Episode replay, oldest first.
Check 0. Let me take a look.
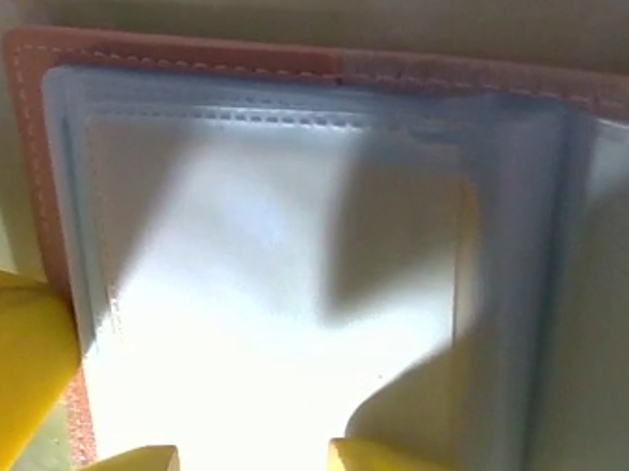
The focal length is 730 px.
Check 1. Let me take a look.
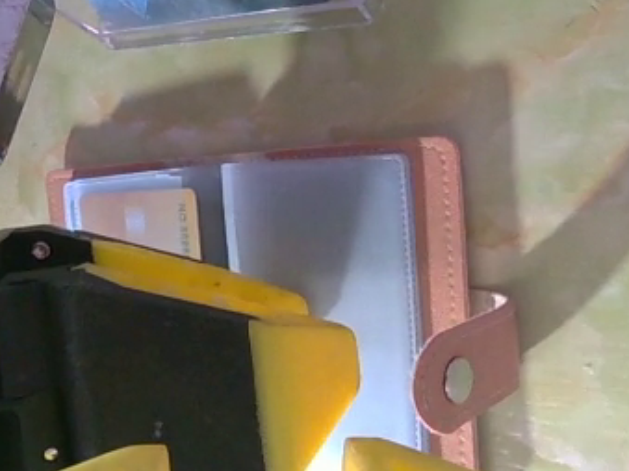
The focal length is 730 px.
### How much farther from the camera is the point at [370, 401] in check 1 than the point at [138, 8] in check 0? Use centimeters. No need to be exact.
10 cm

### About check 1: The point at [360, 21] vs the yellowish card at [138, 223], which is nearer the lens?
the point at [360, 21]

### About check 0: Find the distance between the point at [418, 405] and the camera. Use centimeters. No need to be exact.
around 9 cm

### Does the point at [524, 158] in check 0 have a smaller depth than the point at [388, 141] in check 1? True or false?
true

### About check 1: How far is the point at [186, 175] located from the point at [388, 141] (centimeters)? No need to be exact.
around 7 cm

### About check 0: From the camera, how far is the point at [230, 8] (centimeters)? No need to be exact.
around 9 cm

